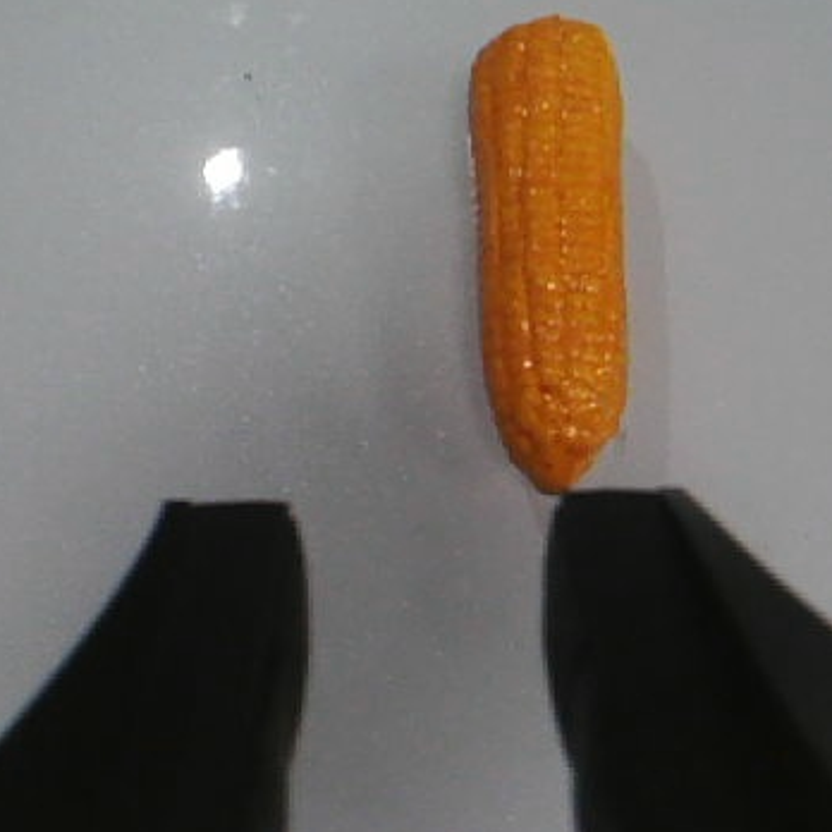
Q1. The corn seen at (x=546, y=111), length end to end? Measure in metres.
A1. 0.130 m

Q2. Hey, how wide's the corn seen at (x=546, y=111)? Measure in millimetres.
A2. 37 mm

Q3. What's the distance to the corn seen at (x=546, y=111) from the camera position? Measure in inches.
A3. 12.5 in

